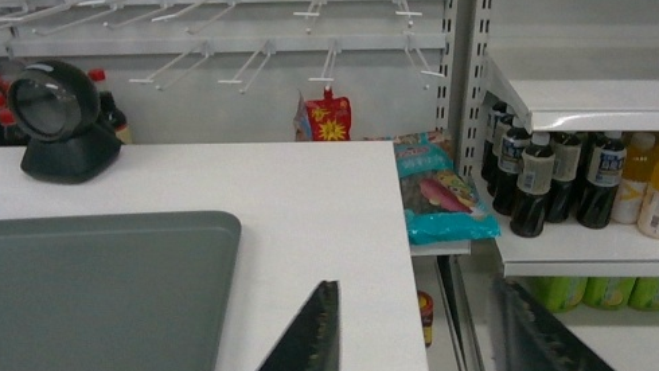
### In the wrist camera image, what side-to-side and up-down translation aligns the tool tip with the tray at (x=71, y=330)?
Left by 241 mm / down by 249 mm.

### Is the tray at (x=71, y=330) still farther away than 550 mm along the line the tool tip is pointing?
Nope.

